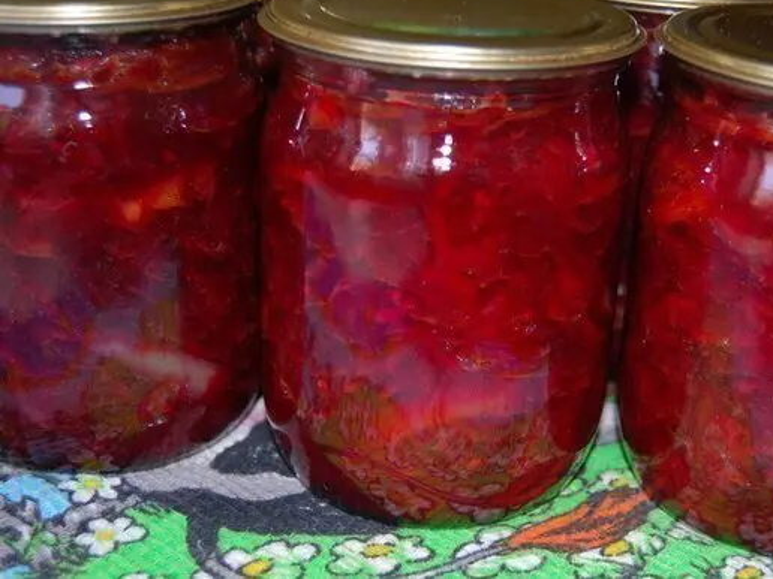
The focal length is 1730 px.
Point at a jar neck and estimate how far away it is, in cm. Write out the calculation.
Pixel: (445, 87)
Opposite edges: (283, 78), (613, 93)
Size in pixels = sqrt((613 - 283)^2 + (93 - 78)^2) = 330 px
True size: about 7.7 cm
Depth = focal length * true size / size in pixels = 1730 * 7.7 / 330 = 40.4 cm
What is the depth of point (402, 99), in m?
0.40
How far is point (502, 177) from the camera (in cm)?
40.6
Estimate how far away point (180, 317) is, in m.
0.45
